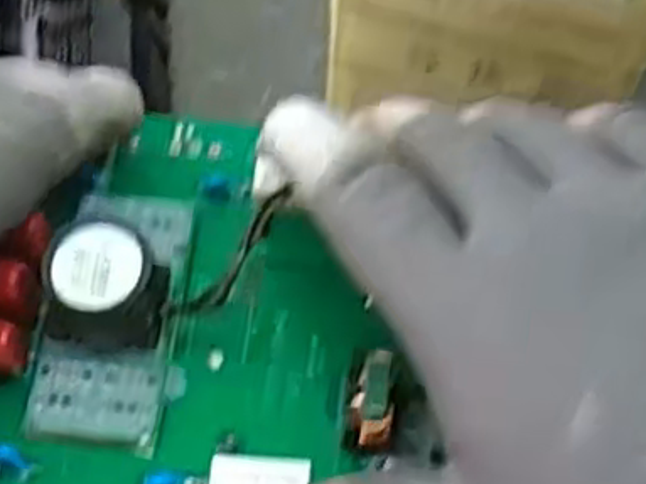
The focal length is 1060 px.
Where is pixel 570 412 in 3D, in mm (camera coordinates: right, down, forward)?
(45, 31, 192)

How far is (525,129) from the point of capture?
0.815ft

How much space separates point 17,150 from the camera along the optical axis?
9.54 inches

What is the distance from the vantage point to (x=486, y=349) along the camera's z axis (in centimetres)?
20.5

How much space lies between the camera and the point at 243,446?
10.00 inches

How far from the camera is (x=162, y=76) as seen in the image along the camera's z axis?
425 mm

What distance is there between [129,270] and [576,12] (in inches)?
6.74

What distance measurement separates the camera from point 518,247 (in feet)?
0.700

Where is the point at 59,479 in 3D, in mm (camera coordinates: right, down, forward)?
(-61, 55, 246)

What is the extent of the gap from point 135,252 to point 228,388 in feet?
0.141

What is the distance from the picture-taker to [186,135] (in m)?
0.301

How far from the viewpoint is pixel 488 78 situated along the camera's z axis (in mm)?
364

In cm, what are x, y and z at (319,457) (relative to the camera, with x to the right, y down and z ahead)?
(-0.1, 5.2, 25.2)

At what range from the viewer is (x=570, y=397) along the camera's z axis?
0.193 metres
